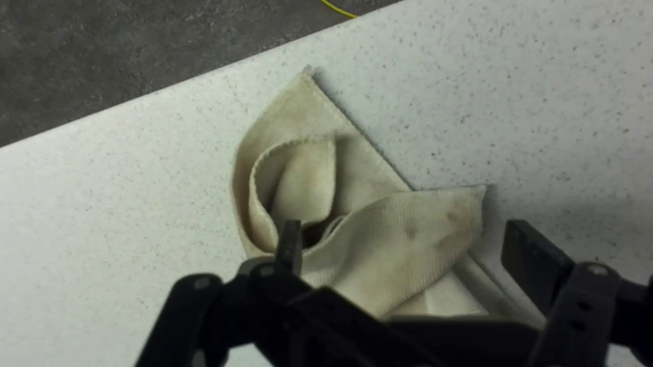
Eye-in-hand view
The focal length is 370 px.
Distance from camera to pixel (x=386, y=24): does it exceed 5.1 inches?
yes
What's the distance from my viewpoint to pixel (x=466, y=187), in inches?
8.8 inches
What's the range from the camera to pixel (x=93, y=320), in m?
0.358 meters
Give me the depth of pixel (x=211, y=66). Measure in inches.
49.0 inches
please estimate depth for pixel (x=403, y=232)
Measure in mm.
229 millimeters
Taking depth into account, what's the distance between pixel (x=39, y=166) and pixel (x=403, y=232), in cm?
31.7 centimeters
